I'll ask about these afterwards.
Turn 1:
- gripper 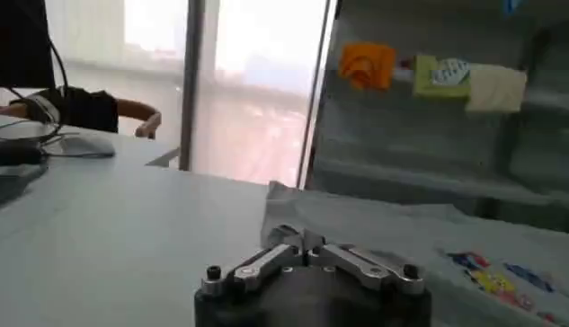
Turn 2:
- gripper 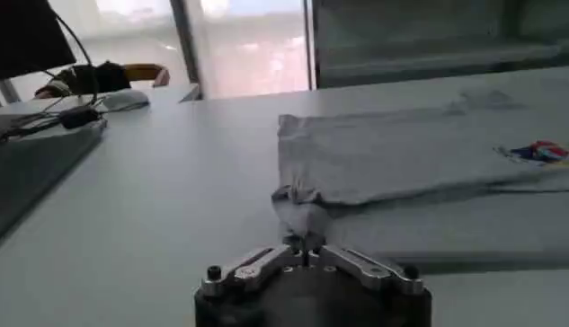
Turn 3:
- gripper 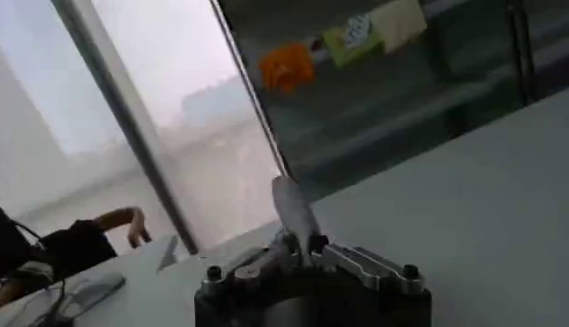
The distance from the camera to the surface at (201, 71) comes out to 1.6 m.
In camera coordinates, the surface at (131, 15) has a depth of 1.5 m.
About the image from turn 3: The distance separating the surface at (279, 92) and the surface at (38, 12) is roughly 1.3 m.
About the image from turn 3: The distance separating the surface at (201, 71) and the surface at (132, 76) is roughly 0.4 m.
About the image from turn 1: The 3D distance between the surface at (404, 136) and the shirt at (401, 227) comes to 1.1 m.
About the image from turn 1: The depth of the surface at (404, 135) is 1.4 m.
